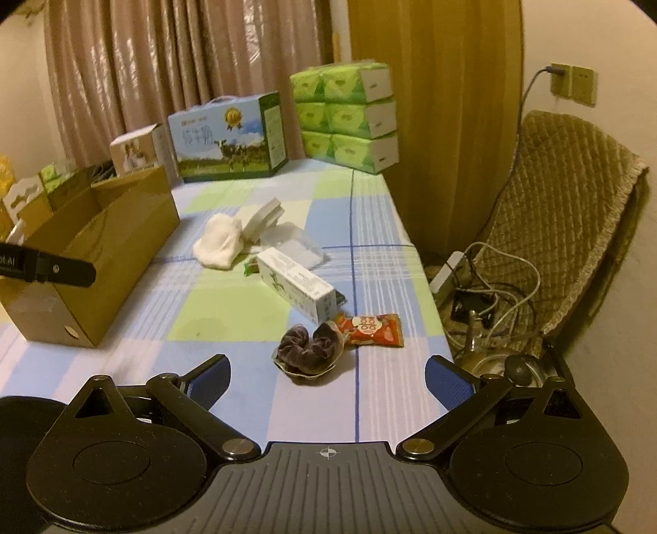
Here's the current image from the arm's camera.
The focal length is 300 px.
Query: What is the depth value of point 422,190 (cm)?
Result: Somewhere near 84.9 centimetres.
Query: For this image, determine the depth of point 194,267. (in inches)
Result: 17.5 inches.
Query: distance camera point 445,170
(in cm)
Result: Maybe 81.1 centimetres.
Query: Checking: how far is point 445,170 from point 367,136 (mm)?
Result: Approximately 330 millimetres.
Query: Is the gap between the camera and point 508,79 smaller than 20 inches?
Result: no
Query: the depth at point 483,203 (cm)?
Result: The depth is 88.0 centimetres.
